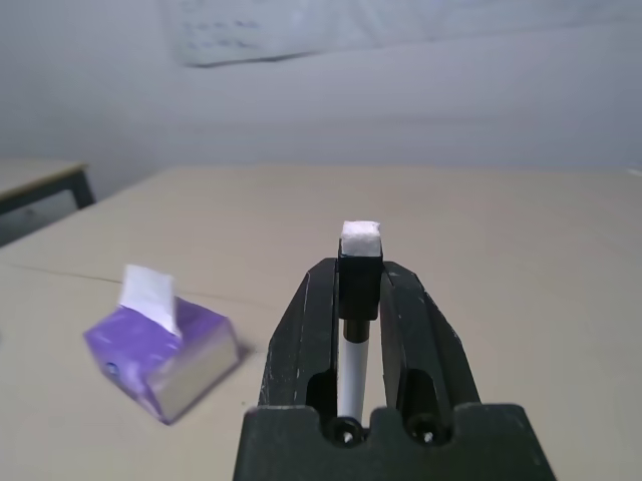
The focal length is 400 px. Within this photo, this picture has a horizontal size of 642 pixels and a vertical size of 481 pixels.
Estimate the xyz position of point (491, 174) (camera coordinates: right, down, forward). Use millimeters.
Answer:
(402, -150, 902)

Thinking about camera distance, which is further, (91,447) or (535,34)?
(535,34)

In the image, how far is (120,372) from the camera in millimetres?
369

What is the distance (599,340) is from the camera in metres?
0.404

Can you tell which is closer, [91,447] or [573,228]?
[91,447]

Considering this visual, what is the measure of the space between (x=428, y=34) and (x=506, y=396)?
118.1cm

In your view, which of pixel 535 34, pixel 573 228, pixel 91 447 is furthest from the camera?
pixel 535 34

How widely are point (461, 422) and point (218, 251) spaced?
2.123ft

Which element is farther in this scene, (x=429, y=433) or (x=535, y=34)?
(x=535, y=34)

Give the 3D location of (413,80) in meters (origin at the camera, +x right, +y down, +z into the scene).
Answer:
(0.324, -0.526, 1.296)

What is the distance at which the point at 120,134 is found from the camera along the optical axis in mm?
1827

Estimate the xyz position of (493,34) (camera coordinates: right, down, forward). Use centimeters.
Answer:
(52.8, -61.3, 116.6)

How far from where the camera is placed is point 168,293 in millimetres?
370

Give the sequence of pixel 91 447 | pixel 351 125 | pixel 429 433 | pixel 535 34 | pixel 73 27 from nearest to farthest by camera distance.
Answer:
1. pixel 429 433
2. pixel 91 447
3. pixel 535 34
4. pixel 351 125
5. pixel 73 27

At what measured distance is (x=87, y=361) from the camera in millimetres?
452

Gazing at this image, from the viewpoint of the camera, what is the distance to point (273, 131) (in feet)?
5.098

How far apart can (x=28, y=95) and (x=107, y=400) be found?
2.117m

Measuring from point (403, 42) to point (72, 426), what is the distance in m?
1.302

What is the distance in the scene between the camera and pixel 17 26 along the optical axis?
175.8 centimetres

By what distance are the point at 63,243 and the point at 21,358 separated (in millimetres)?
370

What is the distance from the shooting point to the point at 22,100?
1.947m

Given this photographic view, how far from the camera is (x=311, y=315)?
0.096m

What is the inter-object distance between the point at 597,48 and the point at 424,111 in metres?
0.491
